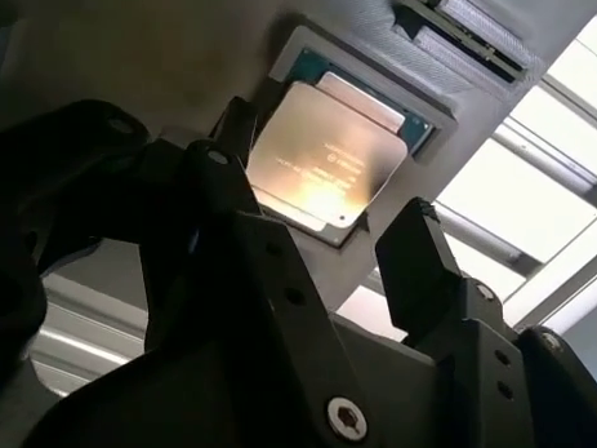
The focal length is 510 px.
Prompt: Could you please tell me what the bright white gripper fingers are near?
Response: The gripper fingers are actually black, and they are near a processor with a metal lid.

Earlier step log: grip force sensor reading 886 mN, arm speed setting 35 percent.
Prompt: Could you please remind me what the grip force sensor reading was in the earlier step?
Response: 886 mN

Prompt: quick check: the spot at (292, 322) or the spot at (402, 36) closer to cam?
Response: spot at (292, 322)

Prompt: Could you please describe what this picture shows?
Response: A black multi-fingered robotic gripper is in front of a computer processor with a shiny metal lid, set in a grey surround, with bright light panels to the right.

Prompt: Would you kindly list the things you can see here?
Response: I can see black gripper fingers with metal screws, a processor with a metal lid, a grey surround and bright light panels.

